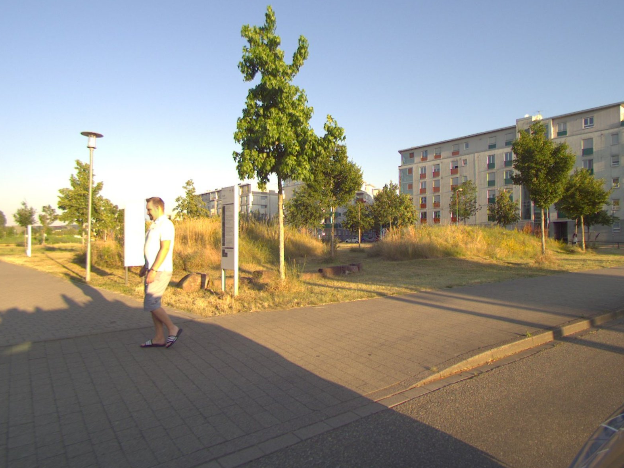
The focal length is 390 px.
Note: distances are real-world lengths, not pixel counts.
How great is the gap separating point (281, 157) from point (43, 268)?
12.0 metres

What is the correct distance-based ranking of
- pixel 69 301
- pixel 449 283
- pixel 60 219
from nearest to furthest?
pixel 69 301
pixel 449 283
pixel 60 219

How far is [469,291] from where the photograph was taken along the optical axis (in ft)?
29.4

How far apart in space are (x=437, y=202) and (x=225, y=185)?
71.1 metres

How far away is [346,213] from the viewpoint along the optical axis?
32.9m

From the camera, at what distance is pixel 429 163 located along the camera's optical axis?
248ft

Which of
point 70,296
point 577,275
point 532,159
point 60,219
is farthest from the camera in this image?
point 60,219

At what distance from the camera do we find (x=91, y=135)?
1145cm

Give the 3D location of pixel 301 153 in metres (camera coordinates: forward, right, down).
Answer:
(8.10, -0.21, -1.60)

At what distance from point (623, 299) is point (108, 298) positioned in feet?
33.3

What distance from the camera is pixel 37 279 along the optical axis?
36.0 feet

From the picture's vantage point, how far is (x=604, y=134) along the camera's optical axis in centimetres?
5481

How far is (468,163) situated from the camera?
69.6 metres

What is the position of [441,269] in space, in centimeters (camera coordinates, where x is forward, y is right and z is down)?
(1394, 453, 118)

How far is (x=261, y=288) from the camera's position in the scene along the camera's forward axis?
353 inches

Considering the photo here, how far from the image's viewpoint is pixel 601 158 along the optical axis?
55.1m

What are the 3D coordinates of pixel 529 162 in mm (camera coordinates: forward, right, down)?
(15776, 8557, -2724)

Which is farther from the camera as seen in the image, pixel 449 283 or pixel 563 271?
pixel 563 271

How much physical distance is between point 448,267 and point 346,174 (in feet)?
24.5

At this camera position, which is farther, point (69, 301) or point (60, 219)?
point (60, 219)

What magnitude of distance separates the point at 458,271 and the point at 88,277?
37.3 ft

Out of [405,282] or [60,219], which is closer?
[405,282]

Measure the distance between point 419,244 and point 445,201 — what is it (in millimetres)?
58926
